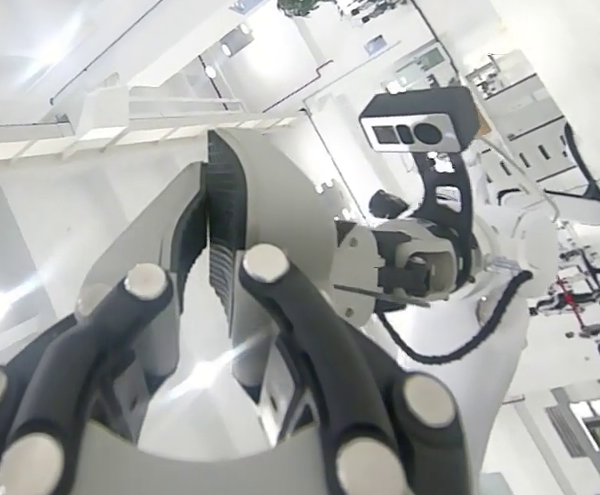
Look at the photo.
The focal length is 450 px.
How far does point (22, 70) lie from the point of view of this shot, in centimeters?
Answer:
Estimated at 441.4 centimeters.
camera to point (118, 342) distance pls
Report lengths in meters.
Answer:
Roughly 0.079 meters from the viewpoint.
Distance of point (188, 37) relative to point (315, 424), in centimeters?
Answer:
It comes to 590.5 centimeters.
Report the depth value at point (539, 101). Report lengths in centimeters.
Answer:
314.4 centimeters or so.
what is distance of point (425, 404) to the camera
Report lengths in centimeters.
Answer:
The depth is 7.8 centimeters.
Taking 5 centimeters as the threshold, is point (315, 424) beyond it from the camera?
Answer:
yes
